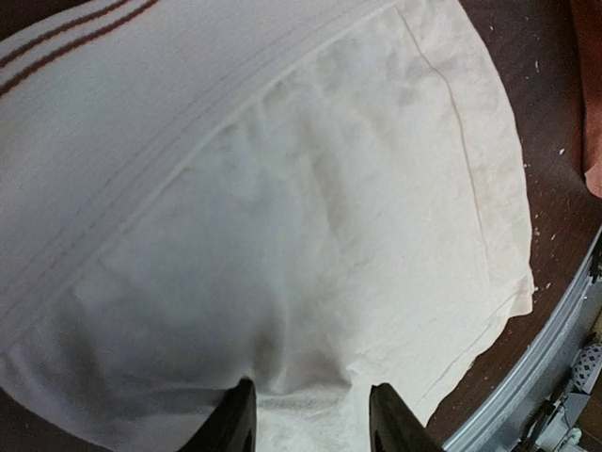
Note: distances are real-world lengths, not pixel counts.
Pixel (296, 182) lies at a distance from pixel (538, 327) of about 0.290 m.
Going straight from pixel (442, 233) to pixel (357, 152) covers 0.053 m.
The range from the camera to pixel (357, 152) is 0.084 m.
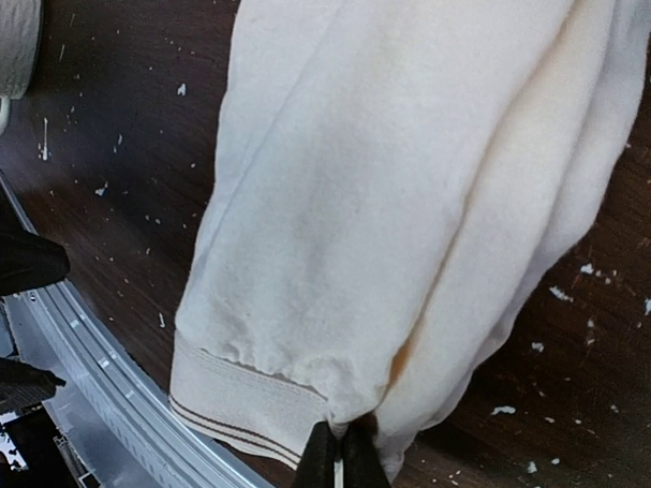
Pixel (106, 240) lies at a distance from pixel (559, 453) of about 0.211 m.
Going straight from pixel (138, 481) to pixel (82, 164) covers 0.304 m.
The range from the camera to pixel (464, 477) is 0.093 m.
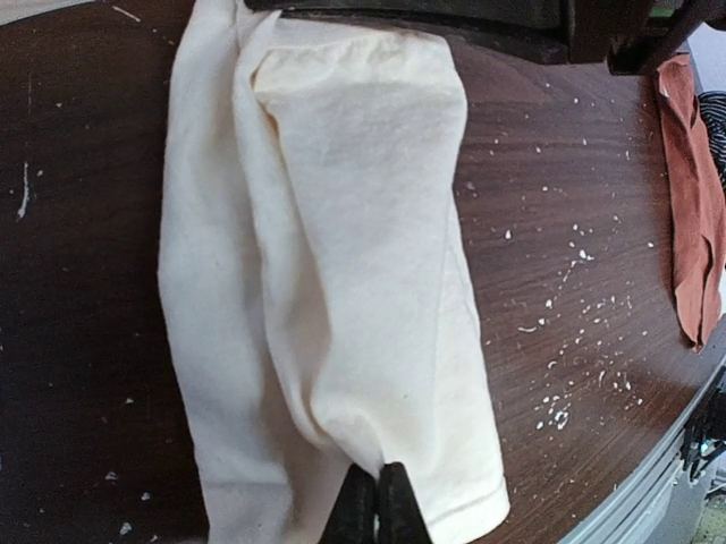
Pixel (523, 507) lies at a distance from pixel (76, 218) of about 0.228 m.
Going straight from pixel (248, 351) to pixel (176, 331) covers 0.021 m.
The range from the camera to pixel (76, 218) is 0.082 m.
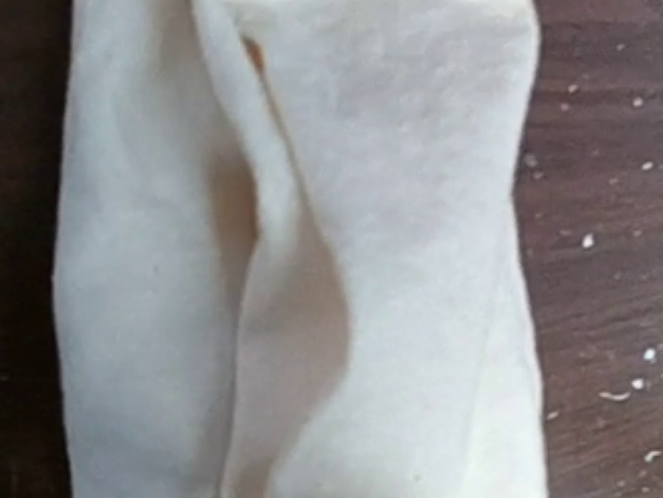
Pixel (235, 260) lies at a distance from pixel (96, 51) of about 0.042 m.
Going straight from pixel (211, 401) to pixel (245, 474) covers 0.013 m.
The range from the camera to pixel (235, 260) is 0.109 m.
